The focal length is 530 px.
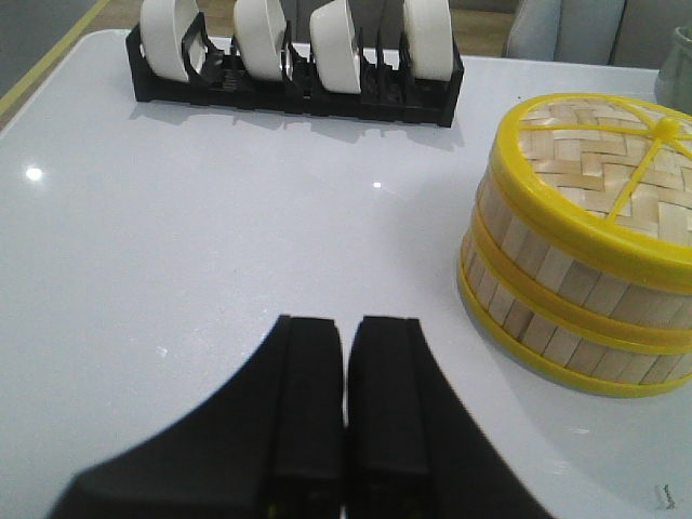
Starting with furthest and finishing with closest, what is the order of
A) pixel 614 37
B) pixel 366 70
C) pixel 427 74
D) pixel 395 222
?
1. pixel 614 37
2. pixel 366 70
3. pixel 427 74
4. pixel 395 222

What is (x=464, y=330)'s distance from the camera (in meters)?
0.443

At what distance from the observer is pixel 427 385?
9.2 centimetres

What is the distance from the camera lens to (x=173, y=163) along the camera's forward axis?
58.1 centimetres

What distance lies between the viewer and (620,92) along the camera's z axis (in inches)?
31.78

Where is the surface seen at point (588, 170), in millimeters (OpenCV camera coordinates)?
(166, -45, 366)

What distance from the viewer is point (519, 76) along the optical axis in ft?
2.701

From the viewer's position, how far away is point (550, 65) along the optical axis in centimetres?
86.1

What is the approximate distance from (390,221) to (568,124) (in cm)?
19.6

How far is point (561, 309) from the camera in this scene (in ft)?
1.231

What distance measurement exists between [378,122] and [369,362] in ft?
2.001

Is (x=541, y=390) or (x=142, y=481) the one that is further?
(x=541, y=390)

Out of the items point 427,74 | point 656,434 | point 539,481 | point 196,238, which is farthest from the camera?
point 427,74

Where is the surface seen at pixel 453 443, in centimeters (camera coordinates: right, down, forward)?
(1.6, 3.1, 7.8)

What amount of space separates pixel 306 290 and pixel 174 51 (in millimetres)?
357

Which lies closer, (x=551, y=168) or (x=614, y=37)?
(x=551, y=168)

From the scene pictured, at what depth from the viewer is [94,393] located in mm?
374

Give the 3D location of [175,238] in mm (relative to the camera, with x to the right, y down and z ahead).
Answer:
(-159, 3, 494)

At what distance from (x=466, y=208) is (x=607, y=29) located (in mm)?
646

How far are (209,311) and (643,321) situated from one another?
0.319 metres

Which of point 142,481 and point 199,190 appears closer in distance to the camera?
point 142,481

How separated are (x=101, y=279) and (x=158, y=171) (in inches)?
6.23

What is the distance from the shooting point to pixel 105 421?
360 millimetres
